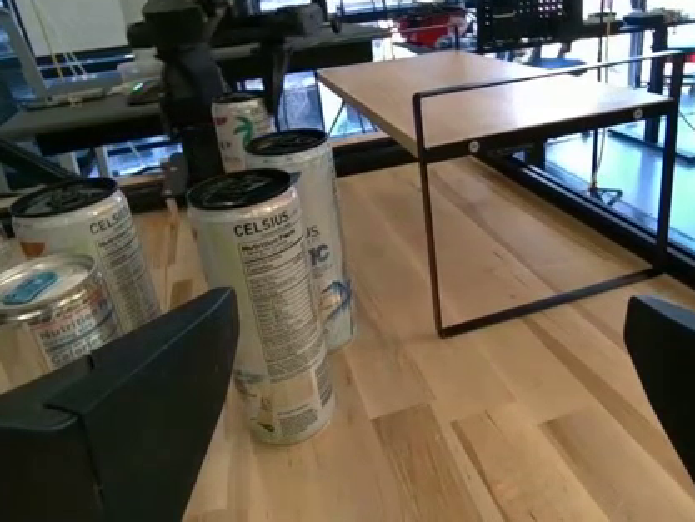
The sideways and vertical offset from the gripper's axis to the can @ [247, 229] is 81mm left and 39mm down.
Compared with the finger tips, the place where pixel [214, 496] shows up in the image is lower.
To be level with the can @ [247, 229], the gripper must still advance 147mm.
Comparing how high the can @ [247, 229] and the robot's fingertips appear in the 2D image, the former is higher.
